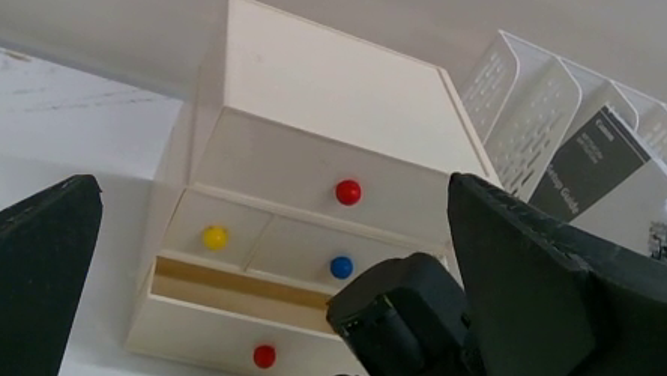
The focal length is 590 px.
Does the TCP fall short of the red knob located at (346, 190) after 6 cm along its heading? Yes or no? yes
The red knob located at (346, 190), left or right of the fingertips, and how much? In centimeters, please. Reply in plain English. Maybe 4.6 cm right.
